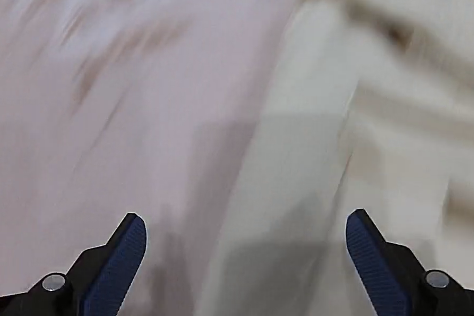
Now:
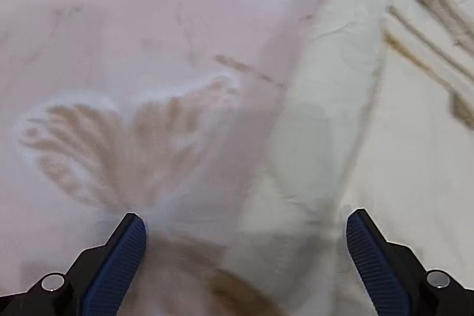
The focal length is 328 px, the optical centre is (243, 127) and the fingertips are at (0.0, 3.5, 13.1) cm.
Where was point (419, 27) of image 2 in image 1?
[404, 98]
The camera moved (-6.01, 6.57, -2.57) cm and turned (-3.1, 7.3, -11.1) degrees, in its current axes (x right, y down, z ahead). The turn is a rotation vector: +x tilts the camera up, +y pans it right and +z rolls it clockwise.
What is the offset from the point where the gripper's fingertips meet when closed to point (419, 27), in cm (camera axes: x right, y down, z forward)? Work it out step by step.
Same point in image 1: (404, 98)
Lens distortion: too large to triangulate
Estimated depth ≈ 20.8 cm
Right of the camera ≈ 12.9 cm
Down from the camera ≈ -7.3 cm
From the fingertips = (right, down, depth) - fingertips = (12.9, -7.3, 20.8) - (0.0, 3.5, 13.1) = (12.9, -10.8, 7.7) cm
Is that point where the fingertips would close? no
